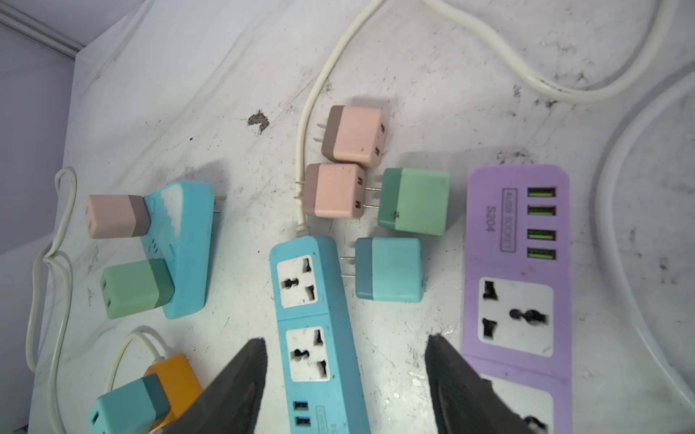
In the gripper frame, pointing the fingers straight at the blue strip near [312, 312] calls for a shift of 2cm left and 6cm down.
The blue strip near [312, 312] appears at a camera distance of 18cm.
